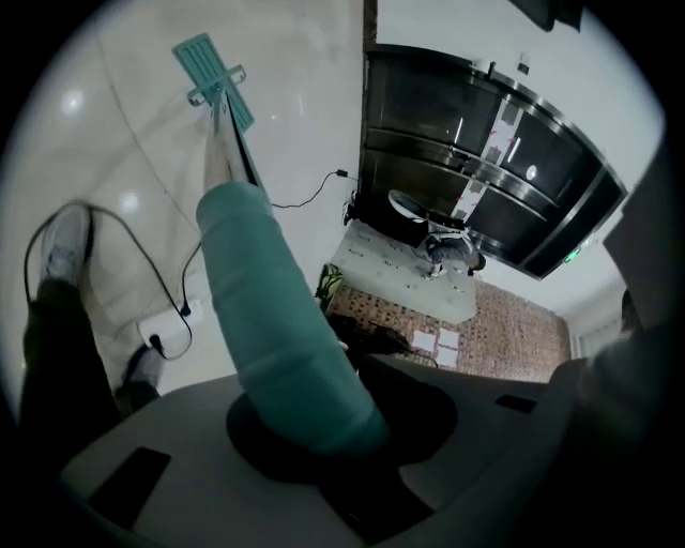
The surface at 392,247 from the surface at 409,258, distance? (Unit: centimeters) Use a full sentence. The distance from the surface at 392,247 to the surface at 409,258 is 25.7 centimeters.
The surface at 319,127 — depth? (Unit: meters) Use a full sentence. From the lens, the surface at 319,127 is about 0.741 meters away.
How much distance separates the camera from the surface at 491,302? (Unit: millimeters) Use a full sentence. The camera sees the surface at 491,302 at a depth of 2032 millimeters.
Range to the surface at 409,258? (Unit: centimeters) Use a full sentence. From the lens, the surface at 409,258 is about 195.4 centimeters away.
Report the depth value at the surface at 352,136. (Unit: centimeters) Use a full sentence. The camera sees the surface at 352,136 at a depth of 116.0 centimeters.
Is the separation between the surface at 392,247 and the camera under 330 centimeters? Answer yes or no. Yes
